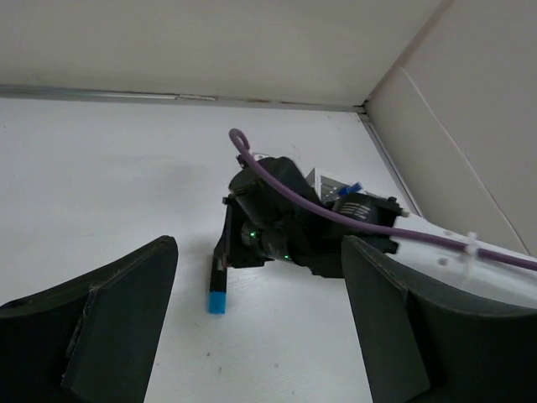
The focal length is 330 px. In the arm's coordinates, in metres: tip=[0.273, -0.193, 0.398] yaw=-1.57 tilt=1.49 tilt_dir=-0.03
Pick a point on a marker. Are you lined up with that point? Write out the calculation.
Marker: at (220, 281)
Where the gripper would land if lowered vertically: (158, 363)
Offset right in the image: about 0.069 m
Offset up in the image: about 0.118 m
Image right, in the arm's axes = (cos(yaw), sin(yaw)) = (cos(-1.57), sin(-1.57)) = (0.001, -1.000)
Image up, in the arm's axes = (-sin(yaw), cos(yaw)) = (1.000, 0.001)
Move = offset right * image right + offset up * image up = 0.069 * (0.001, -1.000) + 0.118 * (1.000, 0.001) = (0.118, -0.069) m
Goal = tip + move = (0.273, -0.193) + (0.118, -0.069) = (0.391, -0.262) m
Length of the move = sqrt(0.118^2 + (-0.069)^2) = 0.137 m
Lined up (within 0.02 m)? 0.137 >= 0.02, so no
